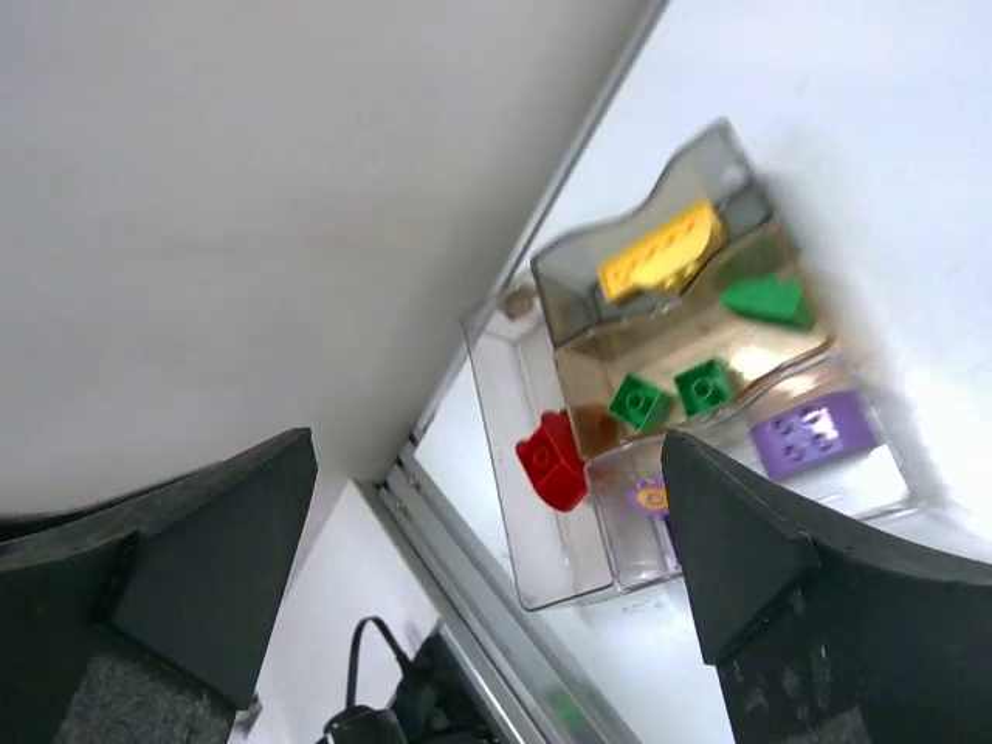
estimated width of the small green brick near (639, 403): 38 millimeters
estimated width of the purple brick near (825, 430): 33 millimeters
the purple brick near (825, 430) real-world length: 58 millimeters
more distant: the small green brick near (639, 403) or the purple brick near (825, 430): The small green brick
